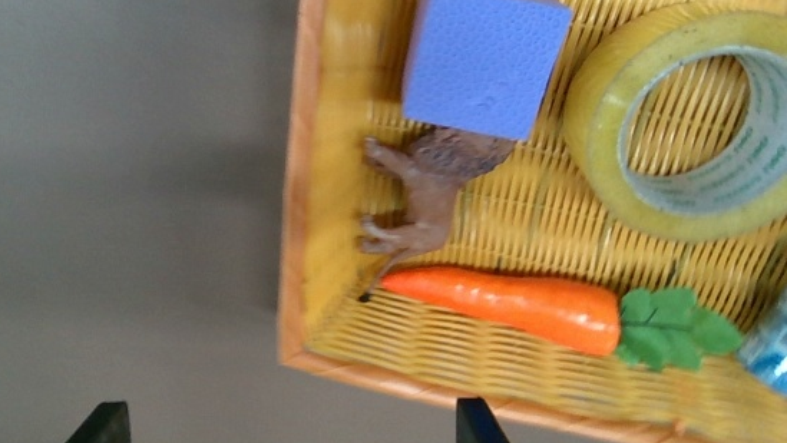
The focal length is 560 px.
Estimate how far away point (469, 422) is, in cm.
13.5
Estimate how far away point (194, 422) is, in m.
0.428
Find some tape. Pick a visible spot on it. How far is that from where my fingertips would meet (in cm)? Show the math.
Where the fingertips would meet: at (295, 407), depth ≈ 16.4 cm
Tape: at (731, 195), depth ≈ 27.2 cm
Ahead = object depth − fingertip depth = 27.2 − 16.4 = 10.8 cm
Right of the fingertips ≈ 20.9 cm
Down from the fingertips ≈ -6.5 cm
Distance = √(ahead² + right² + down²) = √(10.8² + 20.9² + (-6.5)²) = 24.4 cm
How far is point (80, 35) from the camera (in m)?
0.334
